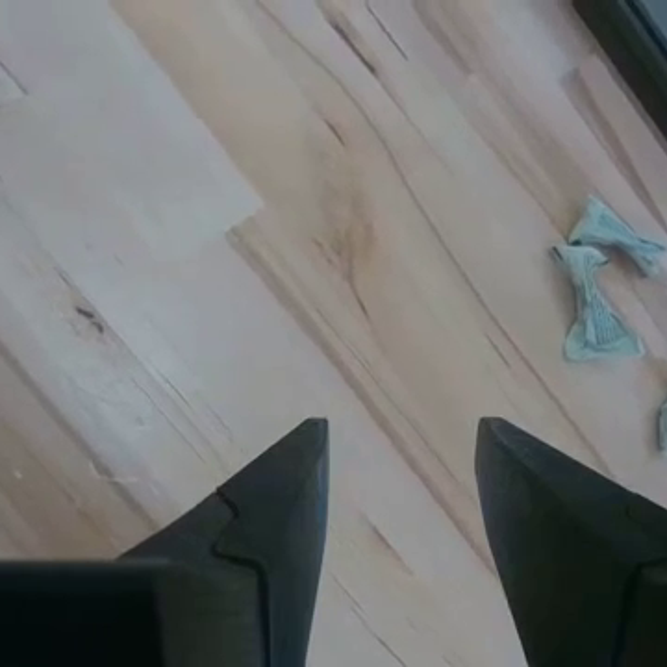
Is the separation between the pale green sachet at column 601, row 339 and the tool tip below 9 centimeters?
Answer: nope
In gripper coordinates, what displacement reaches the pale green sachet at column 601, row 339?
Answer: right: 10.0 centimeters / down: 3.7 centimeters / forward: 14.8 centimeters
